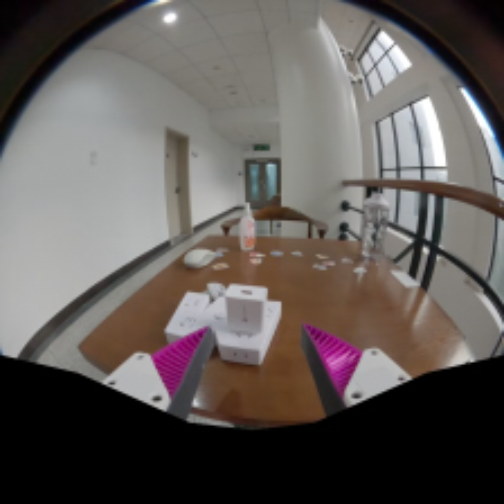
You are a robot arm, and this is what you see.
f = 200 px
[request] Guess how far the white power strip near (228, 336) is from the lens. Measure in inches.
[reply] roughly 8.6 in
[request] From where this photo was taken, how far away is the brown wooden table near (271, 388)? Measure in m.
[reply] roughly 0.174 m
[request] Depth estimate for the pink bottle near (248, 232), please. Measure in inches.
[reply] roughly 23.4 in
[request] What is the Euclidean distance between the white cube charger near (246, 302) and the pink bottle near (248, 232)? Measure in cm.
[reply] roughly 40.5 cm
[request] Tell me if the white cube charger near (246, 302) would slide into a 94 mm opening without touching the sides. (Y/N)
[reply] Y
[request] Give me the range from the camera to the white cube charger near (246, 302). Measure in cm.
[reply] roughly 20.5 cm
